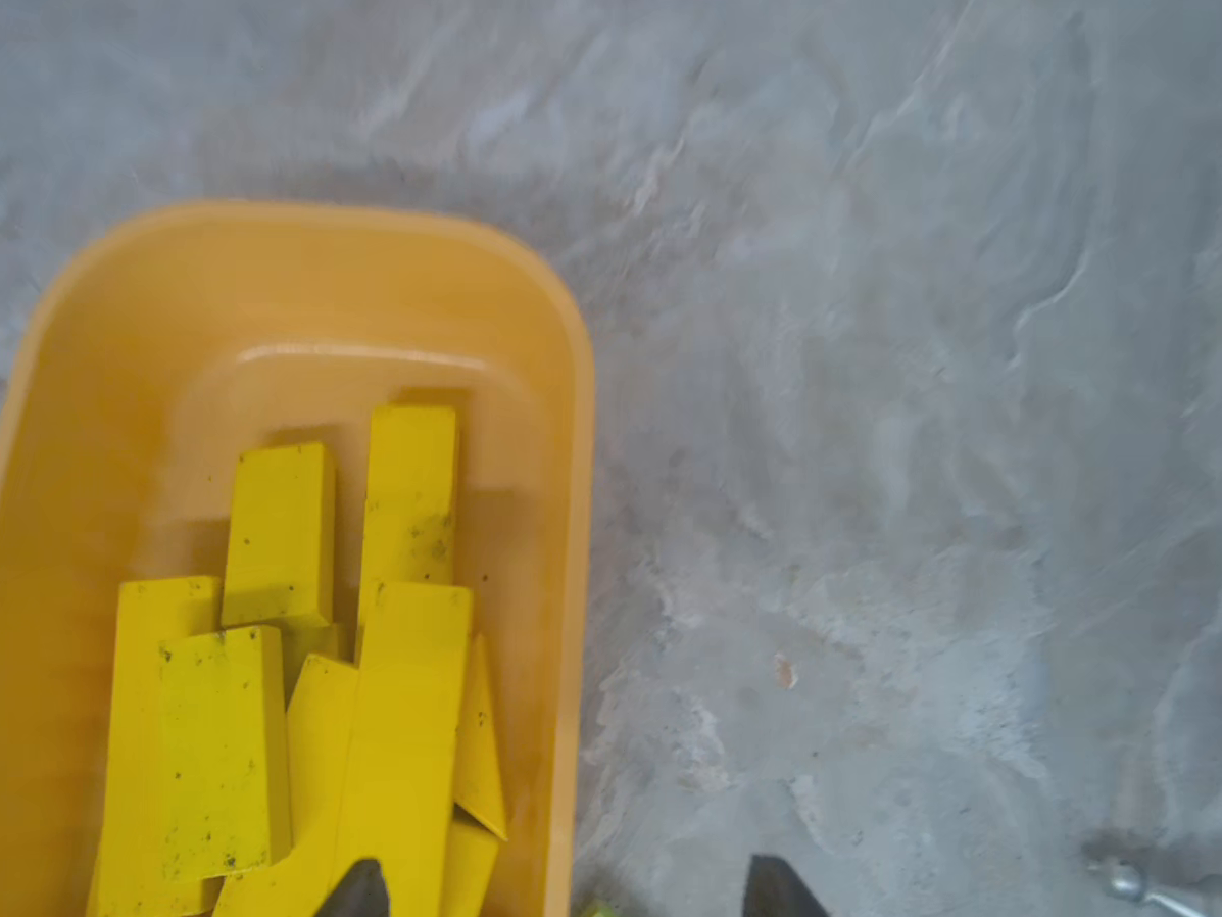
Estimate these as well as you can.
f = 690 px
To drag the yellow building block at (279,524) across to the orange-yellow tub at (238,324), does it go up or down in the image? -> up
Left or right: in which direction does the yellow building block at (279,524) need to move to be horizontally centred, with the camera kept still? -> right
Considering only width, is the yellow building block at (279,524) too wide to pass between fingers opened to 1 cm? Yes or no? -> yes
